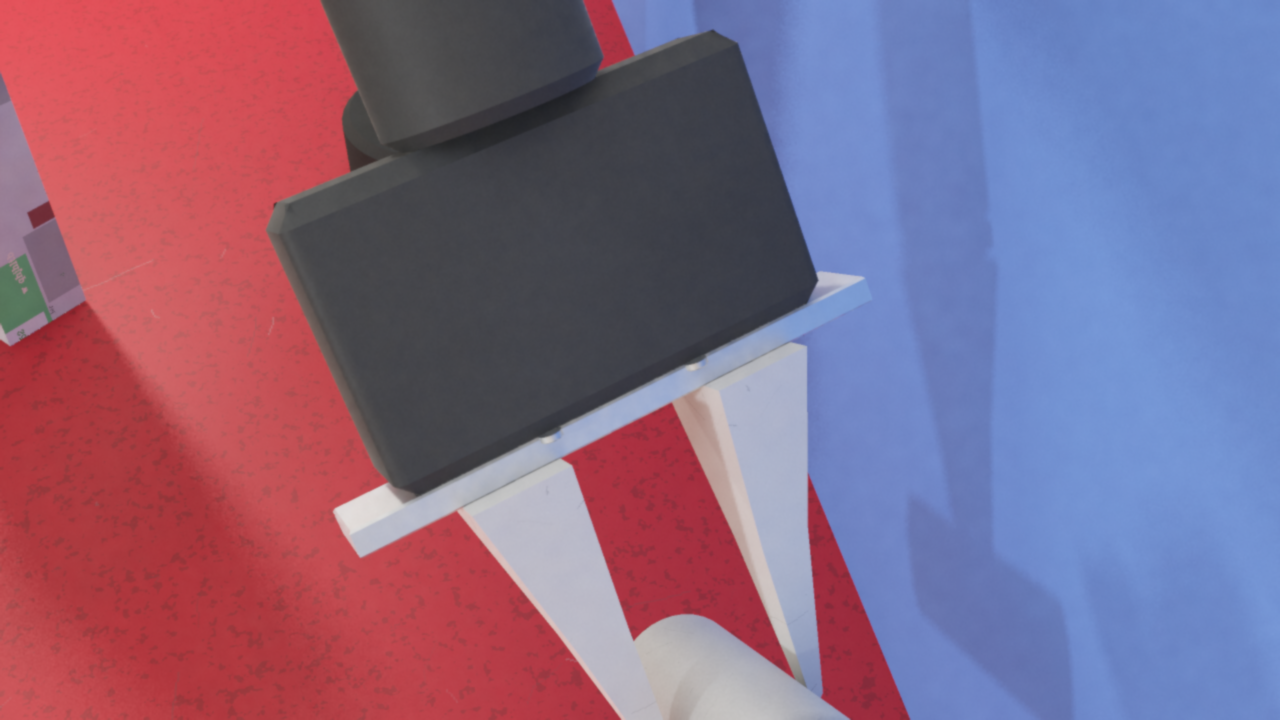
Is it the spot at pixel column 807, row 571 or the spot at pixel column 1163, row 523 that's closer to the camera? the spot at pixel column 1163, row 523
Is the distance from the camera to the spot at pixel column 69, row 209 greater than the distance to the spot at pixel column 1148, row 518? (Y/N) Y
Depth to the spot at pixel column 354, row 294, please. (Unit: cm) about 23.8 cm
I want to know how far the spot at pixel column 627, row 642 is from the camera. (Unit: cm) about 27.5 cm
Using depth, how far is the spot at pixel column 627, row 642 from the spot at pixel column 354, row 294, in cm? about 9.4 cm
